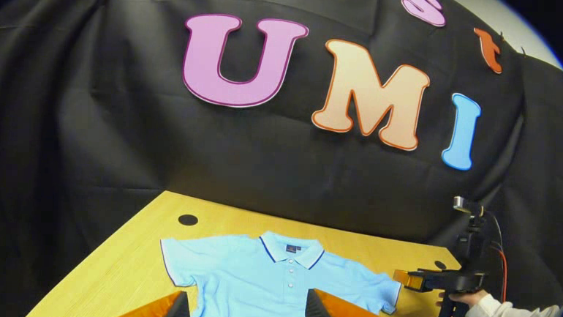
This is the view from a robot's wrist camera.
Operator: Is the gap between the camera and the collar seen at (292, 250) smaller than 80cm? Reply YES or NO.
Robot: YES
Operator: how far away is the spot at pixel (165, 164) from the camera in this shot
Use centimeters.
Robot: 61.9
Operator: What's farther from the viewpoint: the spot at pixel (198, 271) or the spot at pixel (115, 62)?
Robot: spot at pixel (115, 62)
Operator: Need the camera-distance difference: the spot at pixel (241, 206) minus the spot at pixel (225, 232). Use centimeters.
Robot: 12.8
